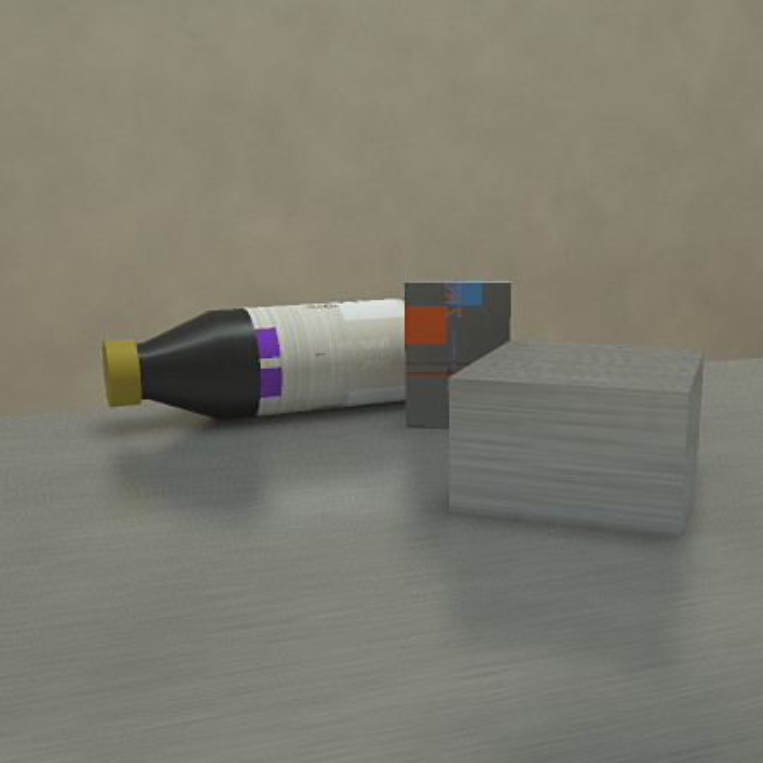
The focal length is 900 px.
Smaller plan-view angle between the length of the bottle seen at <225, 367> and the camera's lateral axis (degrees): 22
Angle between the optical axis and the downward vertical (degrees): 78
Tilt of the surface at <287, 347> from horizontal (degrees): 67
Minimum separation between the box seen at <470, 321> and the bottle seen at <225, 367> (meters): 0.021
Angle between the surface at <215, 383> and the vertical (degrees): 9
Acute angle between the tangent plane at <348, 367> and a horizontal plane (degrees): 86
